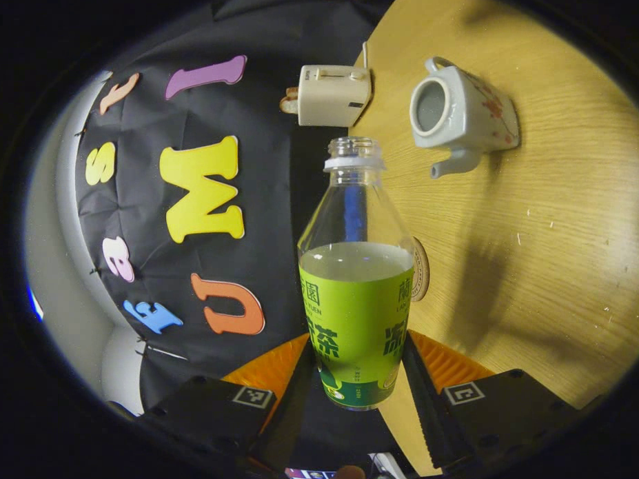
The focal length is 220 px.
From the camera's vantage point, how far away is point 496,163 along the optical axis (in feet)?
0.370

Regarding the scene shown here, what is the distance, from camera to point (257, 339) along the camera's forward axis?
727 mm

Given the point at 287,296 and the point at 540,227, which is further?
the point at 287,296

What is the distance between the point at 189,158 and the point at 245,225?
11.93 inches

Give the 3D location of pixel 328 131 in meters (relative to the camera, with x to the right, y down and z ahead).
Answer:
(0.013, -0.346, 0.554)

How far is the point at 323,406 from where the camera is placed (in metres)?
0.633

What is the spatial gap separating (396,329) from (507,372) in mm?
63

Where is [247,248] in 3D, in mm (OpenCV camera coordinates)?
(-217, 29, 633)

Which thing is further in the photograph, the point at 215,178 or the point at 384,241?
the point at 215,178

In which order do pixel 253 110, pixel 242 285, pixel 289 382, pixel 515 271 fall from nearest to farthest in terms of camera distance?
pixel 289 382 < pixel 515 271 < pixel 253 110 < pixel 242 285

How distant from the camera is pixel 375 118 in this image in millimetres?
354

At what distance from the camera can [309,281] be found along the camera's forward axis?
99 mm

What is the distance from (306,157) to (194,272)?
1.804 ft

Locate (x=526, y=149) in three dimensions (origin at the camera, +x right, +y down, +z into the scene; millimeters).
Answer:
(126, -68, 81)

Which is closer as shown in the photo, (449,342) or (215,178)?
(449,342)

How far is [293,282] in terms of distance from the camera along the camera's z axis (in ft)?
2.179

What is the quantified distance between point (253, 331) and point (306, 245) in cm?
76.3

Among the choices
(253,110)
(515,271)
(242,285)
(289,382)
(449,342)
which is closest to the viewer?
(289,382)

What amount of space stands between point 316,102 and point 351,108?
0.075 metres

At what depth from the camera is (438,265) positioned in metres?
0.206

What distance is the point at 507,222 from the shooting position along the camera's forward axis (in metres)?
0.112

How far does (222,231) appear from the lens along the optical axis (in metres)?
0.609

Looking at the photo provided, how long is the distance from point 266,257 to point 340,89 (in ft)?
1.729
